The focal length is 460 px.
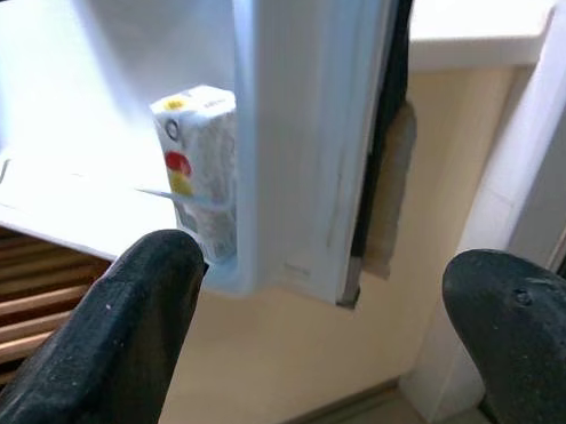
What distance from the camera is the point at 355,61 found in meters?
0.239

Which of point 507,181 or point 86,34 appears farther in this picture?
point 507,181

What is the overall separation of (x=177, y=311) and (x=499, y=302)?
5.8 cm

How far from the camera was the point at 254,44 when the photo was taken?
20.1 centimetres

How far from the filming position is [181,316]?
0.298ft

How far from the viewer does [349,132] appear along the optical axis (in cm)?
25.9

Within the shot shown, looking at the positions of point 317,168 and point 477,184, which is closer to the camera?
point 317,168

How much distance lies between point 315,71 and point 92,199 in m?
0.179

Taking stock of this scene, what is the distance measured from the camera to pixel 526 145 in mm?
638

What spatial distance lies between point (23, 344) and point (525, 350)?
0.643 m

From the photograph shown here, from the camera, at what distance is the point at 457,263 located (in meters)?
0.097

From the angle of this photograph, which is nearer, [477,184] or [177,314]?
[177,314]

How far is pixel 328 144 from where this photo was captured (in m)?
0.265

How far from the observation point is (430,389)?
886 mm

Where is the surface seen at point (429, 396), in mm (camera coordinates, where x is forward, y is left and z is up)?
(887, -286, -360)

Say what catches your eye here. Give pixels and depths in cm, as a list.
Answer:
- carton (201,166): 24.3 cm

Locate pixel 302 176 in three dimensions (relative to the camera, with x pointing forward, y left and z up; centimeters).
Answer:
(27.4, -1.1, 2.1)
